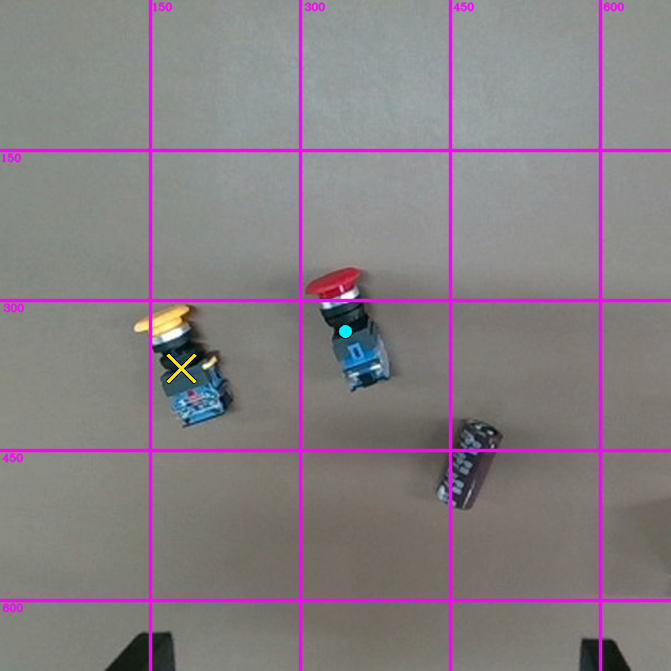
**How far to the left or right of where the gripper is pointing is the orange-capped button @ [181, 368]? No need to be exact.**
6 inches left.

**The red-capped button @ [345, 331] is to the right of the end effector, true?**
No.

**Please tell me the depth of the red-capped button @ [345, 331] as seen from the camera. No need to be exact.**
About 18 inches.

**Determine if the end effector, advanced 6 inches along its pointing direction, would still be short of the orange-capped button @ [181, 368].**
Yes.

